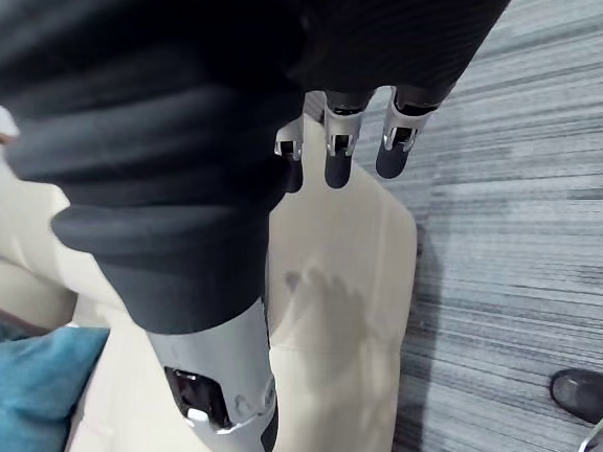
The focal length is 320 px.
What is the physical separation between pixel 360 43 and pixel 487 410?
0.651m

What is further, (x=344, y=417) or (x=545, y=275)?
(x=545, y=275)

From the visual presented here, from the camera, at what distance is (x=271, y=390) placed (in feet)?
0.265

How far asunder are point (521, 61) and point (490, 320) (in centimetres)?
52.9

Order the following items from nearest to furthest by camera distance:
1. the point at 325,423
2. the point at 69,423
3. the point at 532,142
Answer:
the point at 325,423, the point at 69,423, the point at 532,142

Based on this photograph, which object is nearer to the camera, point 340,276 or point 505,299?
point 340,276

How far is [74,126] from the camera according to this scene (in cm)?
4.5

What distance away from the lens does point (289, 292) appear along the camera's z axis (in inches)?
12.67

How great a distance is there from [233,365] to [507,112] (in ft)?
2.534

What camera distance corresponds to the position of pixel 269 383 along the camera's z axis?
0.258 feet

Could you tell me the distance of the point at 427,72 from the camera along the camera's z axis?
0.084m

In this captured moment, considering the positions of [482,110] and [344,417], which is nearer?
[344,417]

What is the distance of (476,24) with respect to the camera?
70 millimetres

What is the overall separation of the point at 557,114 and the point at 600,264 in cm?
28.4

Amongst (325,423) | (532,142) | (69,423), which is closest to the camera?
(325,423)

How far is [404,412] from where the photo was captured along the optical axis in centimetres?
59.2

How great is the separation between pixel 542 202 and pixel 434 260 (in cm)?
20.4

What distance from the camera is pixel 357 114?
5.81 inches

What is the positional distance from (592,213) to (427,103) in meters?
0.603

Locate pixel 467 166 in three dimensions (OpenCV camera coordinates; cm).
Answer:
(33.9, -12.0, 67.1)

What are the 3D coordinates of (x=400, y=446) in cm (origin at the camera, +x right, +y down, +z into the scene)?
(18.7, 41.8, 57.8)

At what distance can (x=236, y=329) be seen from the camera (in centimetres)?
6.6

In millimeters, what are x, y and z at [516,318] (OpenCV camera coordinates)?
(367, 159, 544)
